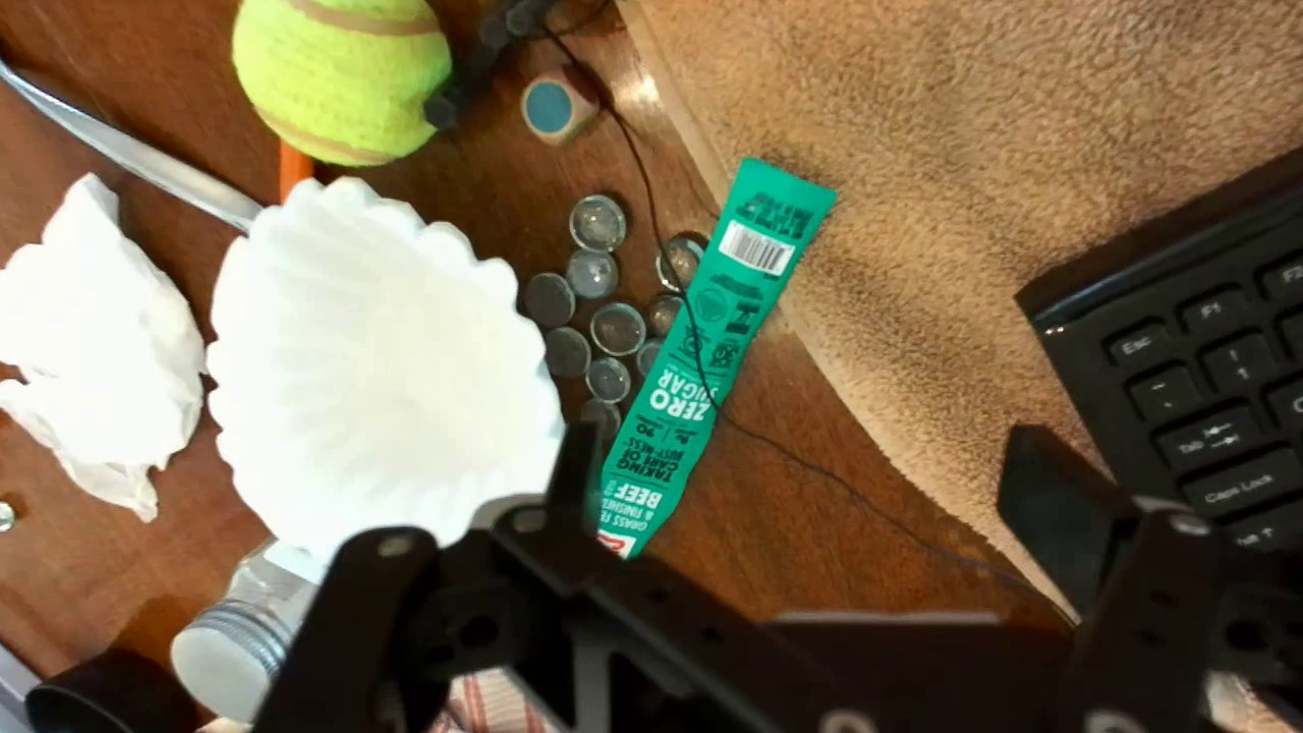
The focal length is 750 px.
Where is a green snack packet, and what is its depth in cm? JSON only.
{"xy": [712, 336], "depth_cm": 25.0}
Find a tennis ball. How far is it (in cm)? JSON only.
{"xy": [341, 71], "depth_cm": 21.8}
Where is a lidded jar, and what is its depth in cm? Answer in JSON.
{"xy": [229, 652], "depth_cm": 24.8}
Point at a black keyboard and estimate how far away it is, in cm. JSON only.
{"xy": [1211, 397], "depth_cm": 20.6}
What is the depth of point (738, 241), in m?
0.236
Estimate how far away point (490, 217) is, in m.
0.282
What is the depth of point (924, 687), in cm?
8.4
